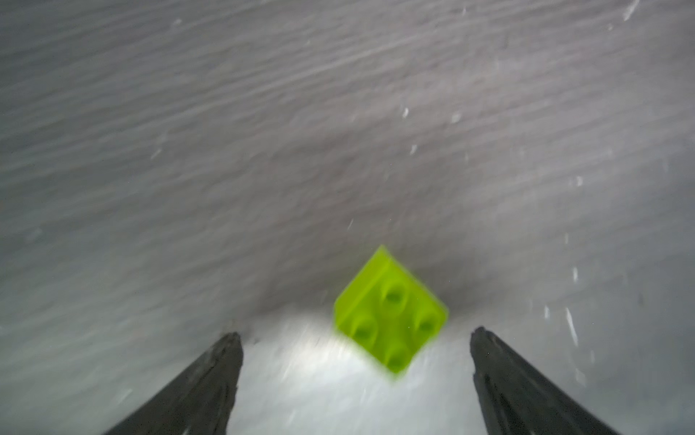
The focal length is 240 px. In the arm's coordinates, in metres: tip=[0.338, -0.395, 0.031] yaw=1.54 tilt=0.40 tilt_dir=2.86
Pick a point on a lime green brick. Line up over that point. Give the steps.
Lime green brick: pixel (404, 316)
Going straight down, the gripper lands at: (350, 330)
Offset right in the picture ≈ 0.019 m
Offset up in the picture ≈ 0.014 m
Picture right, in the arm's axes = (cos(yaw), sin(yaw)) = (cos(1.54), sin(1.54)) = (0.031, 1.000)
Picture up, in the arm's axes = (-sin(yaw), cos(yaw)) = (-1.000, 0.031)
Move = offset right × picture right + offset up × picture up = 0.019 × (0.031, 1.000) + 0.014 × (-1.000, 0.031) = (-0.013, 0.019) m
Target = tip + move = (0.338, -0.395) + (-0.013, 0.019) = (0.325, -0.376) m
Length of the move = √((-0.013)² + 0.019²) = 0.023 m
Lined up already (within 0.02 m)? 0.023 ≥ 0.02, so no
